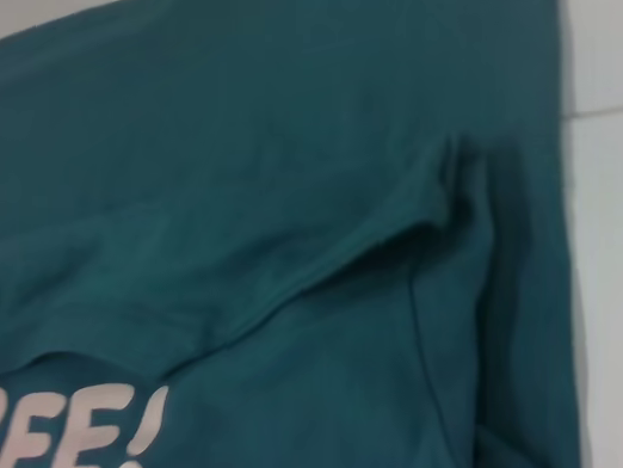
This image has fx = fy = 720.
What's the camera depth reading for the spot at <205, 98>? Answer: 46.0 centimeters.
Could you estimate how far the spot at <12, 197> is from the camera? Answer: 49.0 centimeters.
How far off is the spot at <79, 348> from the spot at <85, 363>? Answer: 1.0 centimeters.
Estimate the extra distance from the camera to the spot at <79, 348> compared with the spot at <474, 174>. Answer: 6.5 centimeters.
